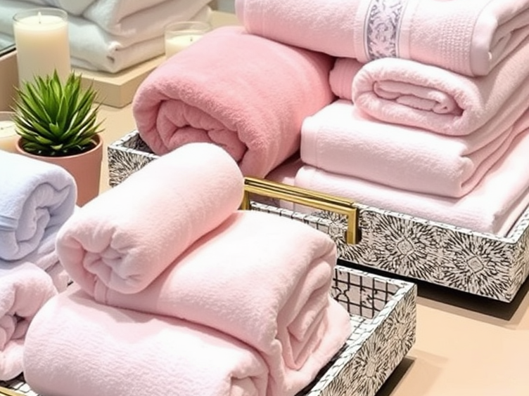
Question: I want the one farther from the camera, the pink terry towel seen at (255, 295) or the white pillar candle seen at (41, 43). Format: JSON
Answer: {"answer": "white pillar candle"}

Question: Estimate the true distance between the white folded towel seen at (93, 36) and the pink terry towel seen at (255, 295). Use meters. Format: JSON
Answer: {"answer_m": 0.79}

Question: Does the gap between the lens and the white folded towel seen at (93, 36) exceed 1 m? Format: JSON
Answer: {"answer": true}

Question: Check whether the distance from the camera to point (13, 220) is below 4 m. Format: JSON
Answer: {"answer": true}

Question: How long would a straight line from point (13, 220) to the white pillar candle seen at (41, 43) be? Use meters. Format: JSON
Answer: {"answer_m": 0.57}

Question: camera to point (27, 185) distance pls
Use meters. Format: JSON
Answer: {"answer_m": 1.55}

